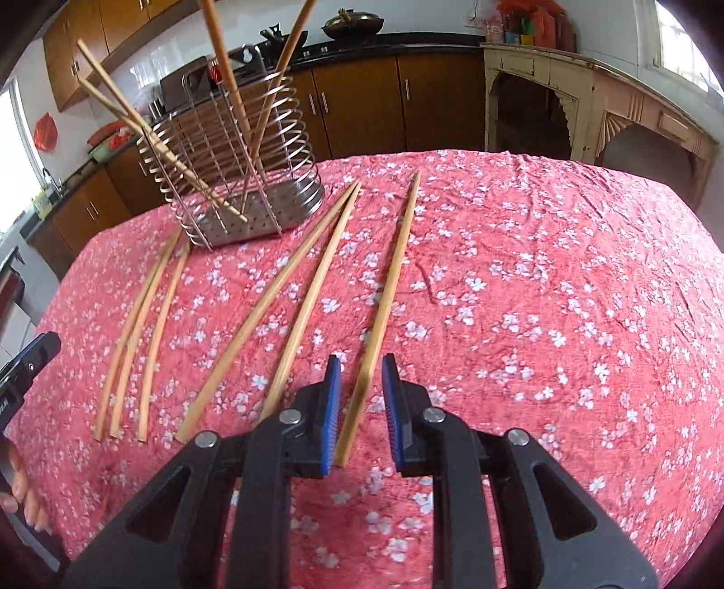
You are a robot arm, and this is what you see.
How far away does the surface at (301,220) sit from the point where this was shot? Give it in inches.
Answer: The surface at (301,220) sits about 8.7 inches away.
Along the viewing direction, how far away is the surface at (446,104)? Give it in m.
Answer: Estimated at 0.995 metres.
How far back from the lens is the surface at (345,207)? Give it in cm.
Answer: About 22.6 centimetres from the camera.
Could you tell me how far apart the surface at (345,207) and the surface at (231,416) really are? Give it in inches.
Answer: Roughly 7.0 inches in a straight line.
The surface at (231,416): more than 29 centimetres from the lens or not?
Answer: no
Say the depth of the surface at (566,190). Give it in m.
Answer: 0.222 metres from the camera.
